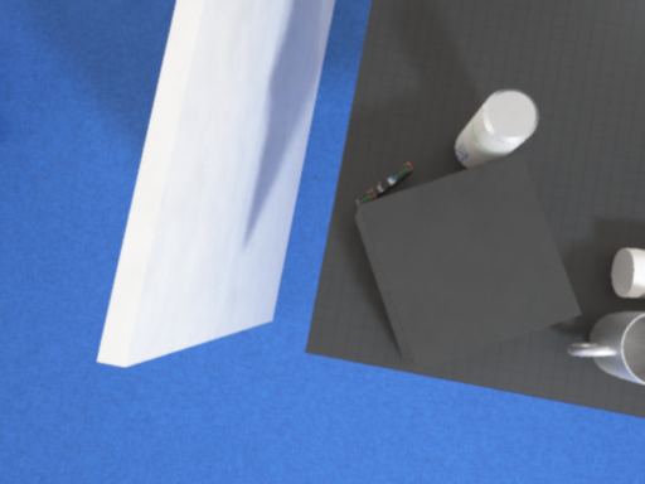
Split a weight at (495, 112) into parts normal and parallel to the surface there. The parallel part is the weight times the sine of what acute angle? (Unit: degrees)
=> About 0 deg.
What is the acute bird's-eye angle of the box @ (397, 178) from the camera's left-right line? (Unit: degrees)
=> About 36 deg.
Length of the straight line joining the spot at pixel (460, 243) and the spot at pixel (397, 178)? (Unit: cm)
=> About 11 cm.
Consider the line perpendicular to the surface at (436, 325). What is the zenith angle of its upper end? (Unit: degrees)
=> About 0 deg.
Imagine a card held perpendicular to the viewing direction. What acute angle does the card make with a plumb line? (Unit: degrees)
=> About 84 deg.
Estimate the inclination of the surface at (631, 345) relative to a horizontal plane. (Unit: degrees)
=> About 0 deg.
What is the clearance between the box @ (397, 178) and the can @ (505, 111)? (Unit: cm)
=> About 6 cm.
